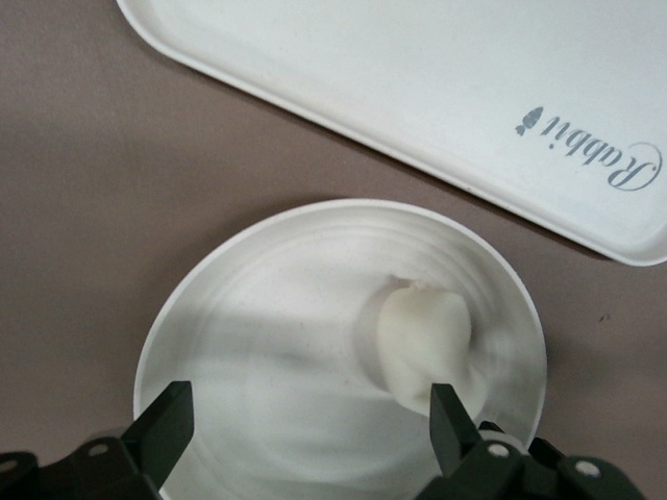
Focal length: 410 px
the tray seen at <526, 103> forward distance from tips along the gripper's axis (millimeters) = 40
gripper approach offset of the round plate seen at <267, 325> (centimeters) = 3.6
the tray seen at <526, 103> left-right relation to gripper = right
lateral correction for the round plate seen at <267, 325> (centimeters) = left 2.4
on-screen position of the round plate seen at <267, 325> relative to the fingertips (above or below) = above
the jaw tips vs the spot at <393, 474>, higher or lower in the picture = higher
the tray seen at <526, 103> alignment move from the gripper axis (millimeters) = right 102, up 132
